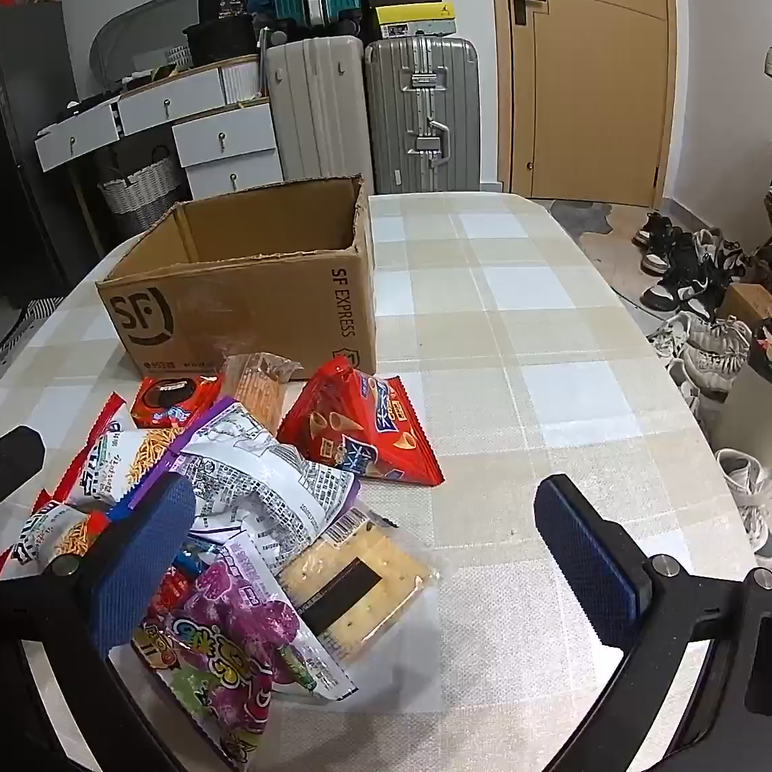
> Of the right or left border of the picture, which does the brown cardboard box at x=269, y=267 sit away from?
Right.
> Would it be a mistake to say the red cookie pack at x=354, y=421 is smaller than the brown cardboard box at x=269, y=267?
No.
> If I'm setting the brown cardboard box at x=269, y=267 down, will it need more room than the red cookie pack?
Yes.
